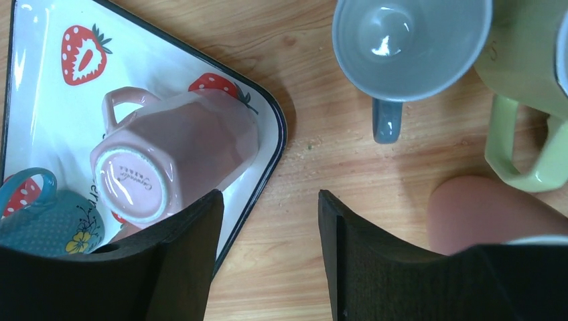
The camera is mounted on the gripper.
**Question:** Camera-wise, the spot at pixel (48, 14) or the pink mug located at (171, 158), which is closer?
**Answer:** pink mug located at (171, 158)

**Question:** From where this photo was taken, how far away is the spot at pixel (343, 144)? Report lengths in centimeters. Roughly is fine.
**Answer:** 25

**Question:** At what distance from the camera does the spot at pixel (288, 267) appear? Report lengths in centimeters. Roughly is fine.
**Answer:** 30

